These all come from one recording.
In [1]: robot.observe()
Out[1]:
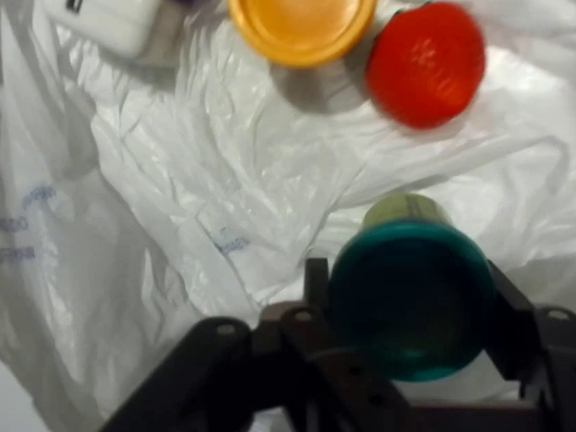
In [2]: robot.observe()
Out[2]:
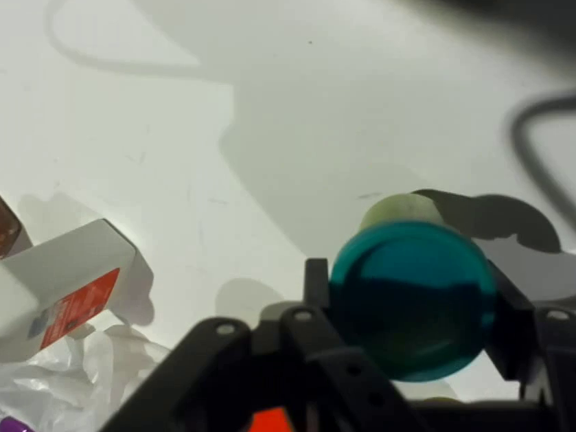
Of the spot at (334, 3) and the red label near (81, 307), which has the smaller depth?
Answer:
spot at (334, 3)
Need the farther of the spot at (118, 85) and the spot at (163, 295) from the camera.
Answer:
spot at (163, 295)
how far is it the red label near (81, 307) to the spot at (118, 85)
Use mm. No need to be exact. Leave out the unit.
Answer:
125
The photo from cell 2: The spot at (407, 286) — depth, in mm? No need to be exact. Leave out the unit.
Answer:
148
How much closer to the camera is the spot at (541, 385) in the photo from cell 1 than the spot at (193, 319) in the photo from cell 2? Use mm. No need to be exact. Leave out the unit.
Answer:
205
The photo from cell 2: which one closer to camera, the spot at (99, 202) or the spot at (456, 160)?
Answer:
spot at (456, 160)
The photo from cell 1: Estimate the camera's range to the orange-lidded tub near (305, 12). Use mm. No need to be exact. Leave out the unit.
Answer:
173
